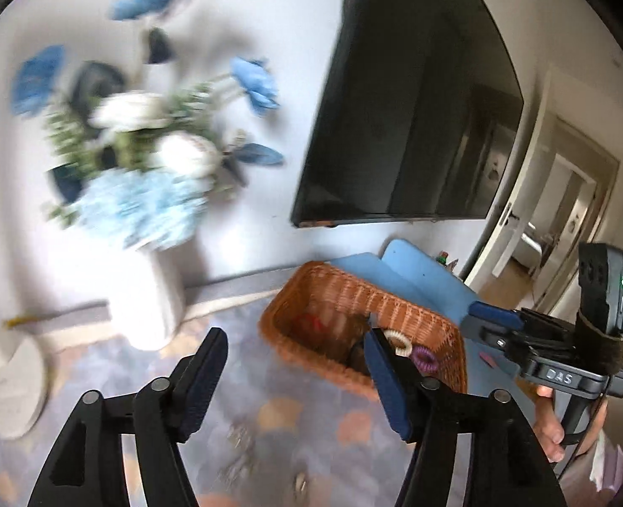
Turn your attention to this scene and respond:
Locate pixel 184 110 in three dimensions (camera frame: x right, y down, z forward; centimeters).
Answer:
(-11.4, -13.3, 19.1)

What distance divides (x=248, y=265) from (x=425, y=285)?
0.394 m

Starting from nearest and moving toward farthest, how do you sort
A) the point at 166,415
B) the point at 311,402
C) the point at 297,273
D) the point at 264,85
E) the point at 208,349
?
the point at 166,415 → the point at 208,349 → the point at 264,85 → the point at 311,402 → the point at 297,273

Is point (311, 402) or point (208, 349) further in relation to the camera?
point (311, 402)

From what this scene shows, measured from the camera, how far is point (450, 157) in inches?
17.07

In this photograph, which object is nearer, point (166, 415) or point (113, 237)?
point (166, 415)

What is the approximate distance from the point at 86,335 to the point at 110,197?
0.227 meters

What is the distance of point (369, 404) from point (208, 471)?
21.5 centimetres

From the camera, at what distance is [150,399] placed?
57 millimetres

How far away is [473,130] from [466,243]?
1.096 meters

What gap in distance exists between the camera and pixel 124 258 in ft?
0.638

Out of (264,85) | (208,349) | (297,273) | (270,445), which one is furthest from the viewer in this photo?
(297,273)

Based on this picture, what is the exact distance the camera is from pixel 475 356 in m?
0.427

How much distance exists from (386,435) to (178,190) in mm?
350

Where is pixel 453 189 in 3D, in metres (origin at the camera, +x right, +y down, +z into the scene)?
(0.327, -0.148, 0.520)

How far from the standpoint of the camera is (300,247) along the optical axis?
1.605 ft

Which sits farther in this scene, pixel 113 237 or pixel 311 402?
pixel 311 402

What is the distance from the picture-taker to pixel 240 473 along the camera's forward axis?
18.3 centimetres

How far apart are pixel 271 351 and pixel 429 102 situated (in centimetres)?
42.5

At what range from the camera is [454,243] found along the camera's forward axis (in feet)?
3.787

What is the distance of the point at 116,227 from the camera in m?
0.151

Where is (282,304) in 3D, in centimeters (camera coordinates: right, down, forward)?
(-3.6, 6.5, 32.6)

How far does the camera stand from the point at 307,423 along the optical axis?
0.836ft
